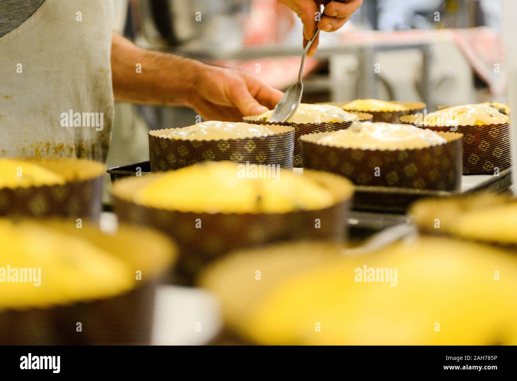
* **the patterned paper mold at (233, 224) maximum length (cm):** 20
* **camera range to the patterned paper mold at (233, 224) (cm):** 77
